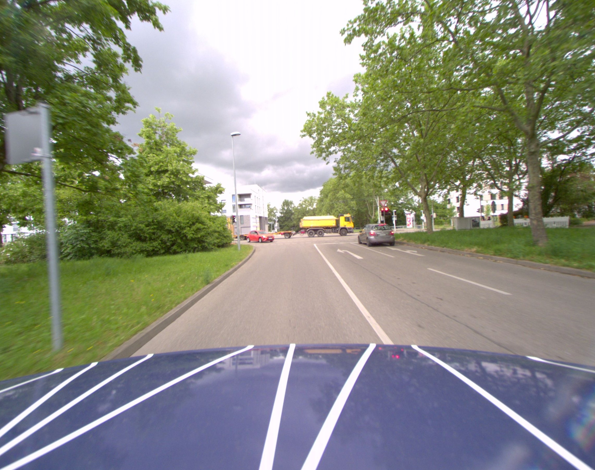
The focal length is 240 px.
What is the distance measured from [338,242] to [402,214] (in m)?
60.5

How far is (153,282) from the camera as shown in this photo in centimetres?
692

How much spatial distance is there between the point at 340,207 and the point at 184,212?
5379cm

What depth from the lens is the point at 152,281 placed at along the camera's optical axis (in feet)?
22.9

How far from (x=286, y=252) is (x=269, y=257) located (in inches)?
100

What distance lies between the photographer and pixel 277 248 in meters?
19.0

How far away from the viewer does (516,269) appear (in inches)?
310

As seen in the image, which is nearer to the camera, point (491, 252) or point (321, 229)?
point (491, 252)

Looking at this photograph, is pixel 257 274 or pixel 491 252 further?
pixel 491 252

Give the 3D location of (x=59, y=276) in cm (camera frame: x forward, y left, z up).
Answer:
(787, 799, -136)

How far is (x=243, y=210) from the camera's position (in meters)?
66.7

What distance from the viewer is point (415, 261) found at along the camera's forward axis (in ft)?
34.7

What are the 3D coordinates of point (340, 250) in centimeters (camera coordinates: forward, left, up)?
(1562, -284, -101)

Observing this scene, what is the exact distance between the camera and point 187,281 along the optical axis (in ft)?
22.4

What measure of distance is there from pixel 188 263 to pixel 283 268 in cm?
434

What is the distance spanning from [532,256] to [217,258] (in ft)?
41.0

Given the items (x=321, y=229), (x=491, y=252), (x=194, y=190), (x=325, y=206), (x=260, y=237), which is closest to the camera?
(x=491, y=252)

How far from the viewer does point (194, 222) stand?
586 inches

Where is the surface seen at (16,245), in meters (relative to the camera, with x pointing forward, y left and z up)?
(13.63, 16.47, -0.62)

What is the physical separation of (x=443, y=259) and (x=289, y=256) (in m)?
7.56

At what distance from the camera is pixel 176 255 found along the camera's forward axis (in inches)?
602

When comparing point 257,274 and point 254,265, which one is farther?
point 254,265

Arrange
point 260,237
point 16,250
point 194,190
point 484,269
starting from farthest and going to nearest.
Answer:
point 260,237
point 194,190
point 16,250
point 484,269
